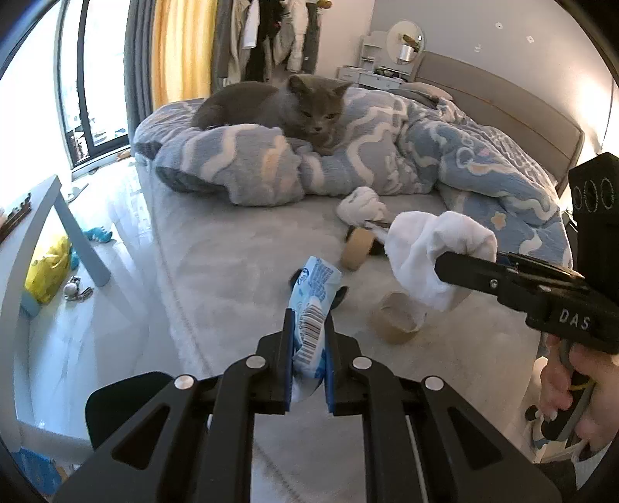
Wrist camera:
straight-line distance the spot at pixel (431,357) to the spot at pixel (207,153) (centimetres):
31.5
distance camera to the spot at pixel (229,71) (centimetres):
120.1
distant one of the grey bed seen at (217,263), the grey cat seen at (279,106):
grey cat
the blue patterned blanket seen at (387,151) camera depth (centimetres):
36.2
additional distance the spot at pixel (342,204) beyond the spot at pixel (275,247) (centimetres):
5.8
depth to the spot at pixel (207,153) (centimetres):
23.9
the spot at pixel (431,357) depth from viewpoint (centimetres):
18.2
